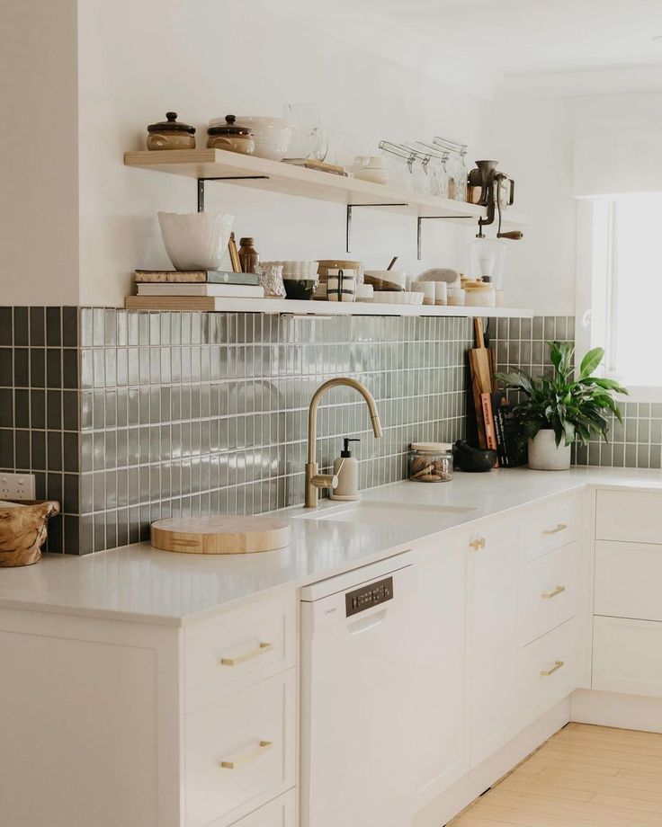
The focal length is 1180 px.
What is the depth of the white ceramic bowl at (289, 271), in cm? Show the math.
Opposite edges: (261, 270), (318, 270)
Physical size ≈ 15.6 cm
Size in pixels = 318 − 261 = 57 px
Distance = focal length × physical size ÷ size in pixels = 1180 × 15.6 ÷ 57 = 322.9 cm
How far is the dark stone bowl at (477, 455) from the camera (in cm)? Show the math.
Opposite edges: (452, 453), (496, 466)
Physical size ≈ 17.9 cm
Size in pixels = √((496 − 452)² + (466 − 453)²) = 46 px
Distance = focal length × physical size ÷ size in pixels = 1180 × 17.9 ÷ 46 = 459.2 cm
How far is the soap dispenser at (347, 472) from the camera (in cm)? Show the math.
Opposite edges: (346, 437), (344, 501)
Physical size ≈ 20.8 cm
Size in pixels = √((346 − 344)² + (501 − 437)²) = 64 px
Distance = focal length × physical size ÷ size in pixels = 1180 × 20.8 ÷ 64 = 383.5 cm
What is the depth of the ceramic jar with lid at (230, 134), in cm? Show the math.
Opposite edges: (207, 135), (253, 135)
Physical size ≈ 11.6 cm
Size in pixels = 253 − 207 = 46 px
Distance = focal length × physical size ÷ size in pixels = 1180 × 11.6 ÷ 46 = 297.6 cm
